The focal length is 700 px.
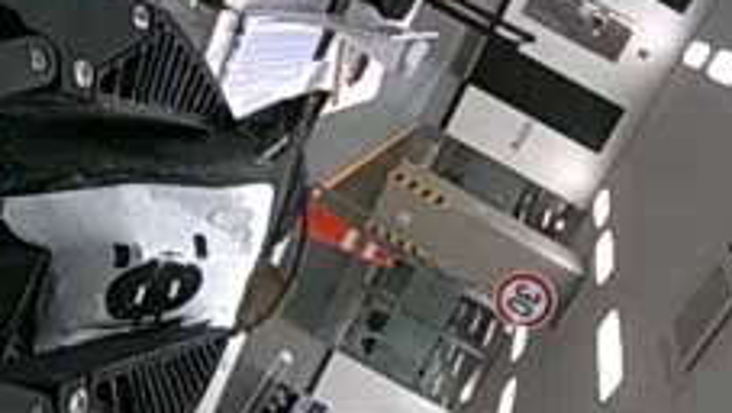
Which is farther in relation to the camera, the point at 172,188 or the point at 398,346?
the point at 398,346

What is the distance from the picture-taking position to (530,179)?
9215 mm

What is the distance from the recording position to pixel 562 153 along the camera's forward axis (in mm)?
9051

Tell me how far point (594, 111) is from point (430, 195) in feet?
9.240

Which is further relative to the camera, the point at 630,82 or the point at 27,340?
the point at 630,82

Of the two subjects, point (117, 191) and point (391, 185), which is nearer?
point (117, 191)

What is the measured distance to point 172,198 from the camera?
0.571 ft

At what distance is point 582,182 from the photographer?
29.929 feet

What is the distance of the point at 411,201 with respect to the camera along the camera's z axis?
749.1 cm

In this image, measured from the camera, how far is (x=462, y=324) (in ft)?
30.785

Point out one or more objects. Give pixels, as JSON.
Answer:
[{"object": "package", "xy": [162, 269]}]

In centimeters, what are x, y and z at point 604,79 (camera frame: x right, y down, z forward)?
(304.7, -162.8, 867.4)

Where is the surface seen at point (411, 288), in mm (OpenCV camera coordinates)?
(610, 1083, 9108)

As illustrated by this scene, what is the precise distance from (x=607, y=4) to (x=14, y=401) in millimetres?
9195

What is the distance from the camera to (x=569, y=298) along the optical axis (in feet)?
25.098

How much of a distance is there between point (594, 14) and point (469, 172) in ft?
8.298

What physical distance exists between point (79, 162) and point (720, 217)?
17.021 feet

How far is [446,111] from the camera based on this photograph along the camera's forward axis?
910.0cm
